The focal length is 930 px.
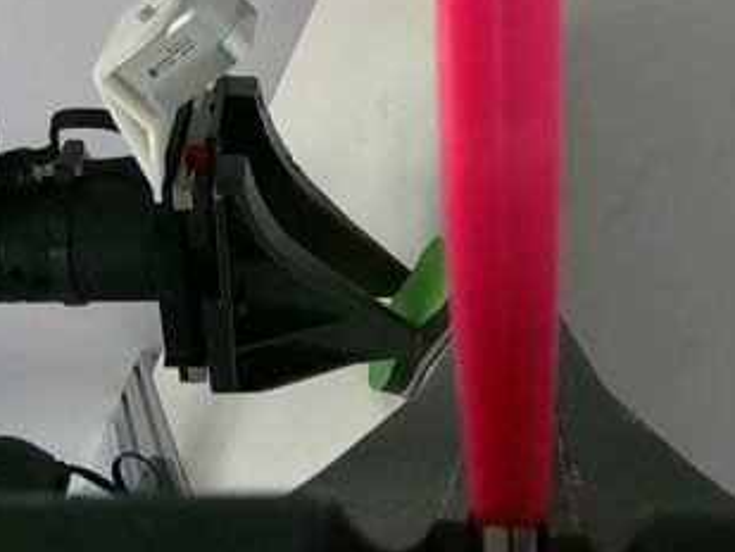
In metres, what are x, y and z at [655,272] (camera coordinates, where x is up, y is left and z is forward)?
(0.001, -0.097, 0.304)

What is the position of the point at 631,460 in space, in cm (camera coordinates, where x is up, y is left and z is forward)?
(-1.7, -2.5, 8.5)

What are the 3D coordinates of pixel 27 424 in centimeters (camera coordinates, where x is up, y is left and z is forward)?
(-13.4, 30.5, 91.5)

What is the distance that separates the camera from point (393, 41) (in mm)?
618

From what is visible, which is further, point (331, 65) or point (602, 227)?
point (331, 65)

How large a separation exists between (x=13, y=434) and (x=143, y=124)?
0.667 meters

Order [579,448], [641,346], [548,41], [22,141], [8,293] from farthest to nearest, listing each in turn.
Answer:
1. [22,141]
2. [8,293]
3. [641,346]
4. [579,448]
5. [548,41]

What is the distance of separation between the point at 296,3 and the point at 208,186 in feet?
1.915

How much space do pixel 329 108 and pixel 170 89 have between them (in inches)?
15.03

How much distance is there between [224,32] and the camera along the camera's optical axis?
12.23 inches

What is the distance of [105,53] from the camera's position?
1.035 ft

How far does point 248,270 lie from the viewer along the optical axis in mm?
360

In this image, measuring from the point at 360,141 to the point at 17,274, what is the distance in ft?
0.925

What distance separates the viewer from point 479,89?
0.062 m

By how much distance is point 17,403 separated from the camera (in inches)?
35.68

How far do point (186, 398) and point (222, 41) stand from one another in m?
0.484

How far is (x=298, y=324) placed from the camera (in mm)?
383

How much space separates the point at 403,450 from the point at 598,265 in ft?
0.842

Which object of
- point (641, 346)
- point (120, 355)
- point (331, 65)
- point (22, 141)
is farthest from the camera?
point (120, 355)

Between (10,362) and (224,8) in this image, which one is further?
(10,362)

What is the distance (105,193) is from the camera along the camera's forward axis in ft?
1.191

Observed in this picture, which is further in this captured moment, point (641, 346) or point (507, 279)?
point (641, 346)

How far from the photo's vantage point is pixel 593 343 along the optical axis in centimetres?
32.2
